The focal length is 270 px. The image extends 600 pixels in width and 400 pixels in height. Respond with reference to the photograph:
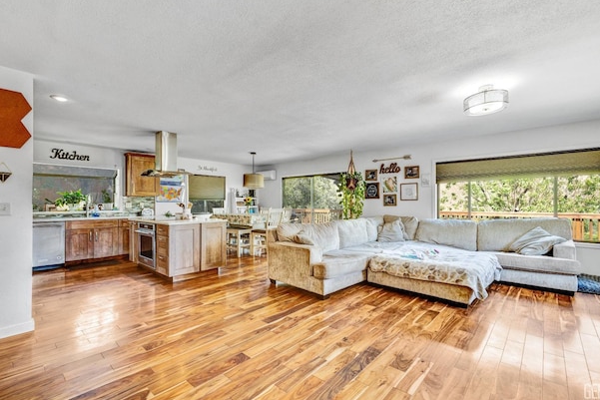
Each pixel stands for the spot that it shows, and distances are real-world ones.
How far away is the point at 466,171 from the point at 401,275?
288cm

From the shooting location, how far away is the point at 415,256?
3.71 metres

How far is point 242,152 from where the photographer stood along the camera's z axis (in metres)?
6.52

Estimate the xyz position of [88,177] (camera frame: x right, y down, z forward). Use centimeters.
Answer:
(-445, -48, 582)

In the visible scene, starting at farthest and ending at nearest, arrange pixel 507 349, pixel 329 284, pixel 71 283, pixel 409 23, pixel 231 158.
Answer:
1. pixel 231 158
2. pixel 71 283
3. pixel 329 284
4. pixel 507 349
5. pixel 409 23

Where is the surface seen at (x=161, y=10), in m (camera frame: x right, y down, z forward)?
(-0.86, -1.18, 1.72)

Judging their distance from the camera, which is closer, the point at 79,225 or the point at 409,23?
the point at 409,23

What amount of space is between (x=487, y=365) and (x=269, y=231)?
2.90 m

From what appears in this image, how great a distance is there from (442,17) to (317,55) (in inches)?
35.7

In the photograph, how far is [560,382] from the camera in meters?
1.78

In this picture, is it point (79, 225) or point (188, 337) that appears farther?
point (79, 225)

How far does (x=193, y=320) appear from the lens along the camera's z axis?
2.75m

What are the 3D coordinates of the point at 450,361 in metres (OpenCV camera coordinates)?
(1.12, 1.20, 2.02)

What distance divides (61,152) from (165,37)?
5121 mm

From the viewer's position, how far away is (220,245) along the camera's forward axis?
4.69 metres

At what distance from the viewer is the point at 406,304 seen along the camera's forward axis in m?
3.17

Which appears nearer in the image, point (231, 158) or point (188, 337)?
point (188, 337)

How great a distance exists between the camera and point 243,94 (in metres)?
3.06

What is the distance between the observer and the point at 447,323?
266cm

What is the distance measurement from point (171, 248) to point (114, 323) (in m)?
1.51

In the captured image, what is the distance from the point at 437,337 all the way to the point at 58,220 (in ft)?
20.1

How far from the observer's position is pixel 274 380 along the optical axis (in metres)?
1.83

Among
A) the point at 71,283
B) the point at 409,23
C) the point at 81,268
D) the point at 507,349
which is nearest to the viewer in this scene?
the point at 409,23
